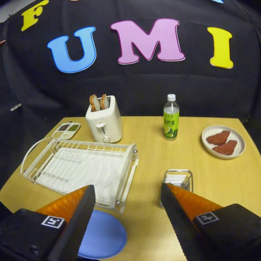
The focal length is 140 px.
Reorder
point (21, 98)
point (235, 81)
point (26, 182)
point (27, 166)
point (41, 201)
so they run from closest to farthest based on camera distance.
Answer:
1. point (41, 201)
2. point (26, 182)
3. point (27, 166)
4. point (235, 81)
5. point (21, 98)

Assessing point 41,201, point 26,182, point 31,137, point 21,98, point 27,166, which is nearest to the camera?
point 41,201

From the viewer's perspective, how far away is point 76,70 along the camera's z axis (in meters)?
0.675

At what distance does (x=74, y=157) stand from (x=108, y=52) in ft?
1.975

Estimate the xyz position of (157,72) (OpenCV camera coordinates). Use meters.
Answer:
(0.141, -0.344, 0.640)

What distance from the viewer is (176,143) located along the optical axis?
532 millimetres

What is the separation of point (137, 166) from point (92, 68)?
0.619m

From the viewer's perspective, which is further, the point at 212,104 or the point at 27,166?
the point at 212,104

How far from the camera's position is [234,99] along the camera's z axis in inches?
25.71

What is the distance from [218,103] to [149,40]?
22.44 inches

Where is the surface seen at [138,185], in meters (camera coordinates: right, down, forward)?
(0.027, 0.198, 0.400)

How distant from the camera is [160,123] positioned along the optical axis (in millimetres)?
668

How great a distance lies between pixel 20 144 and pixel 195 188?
43.96 inches

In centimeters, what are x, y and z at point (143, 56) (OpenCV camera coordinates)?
(6.8, -42.3, 58.8)

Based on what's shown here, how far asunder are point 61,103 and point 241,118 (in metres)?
1.255

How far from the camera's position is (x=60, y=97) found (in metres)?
0.808

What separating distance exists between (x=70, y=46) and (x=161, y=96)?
618mm

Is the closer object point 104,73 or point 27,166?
point 27,166

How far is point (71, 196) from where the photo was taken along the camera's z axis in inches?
4.16

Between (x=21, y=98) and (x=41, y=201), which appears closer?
(x=41, y=201)

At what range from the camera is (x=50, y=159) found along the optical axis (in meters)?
0.535

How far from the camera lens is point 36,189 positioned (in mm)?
403

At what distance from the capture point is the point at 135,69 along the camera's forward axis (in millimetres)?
643
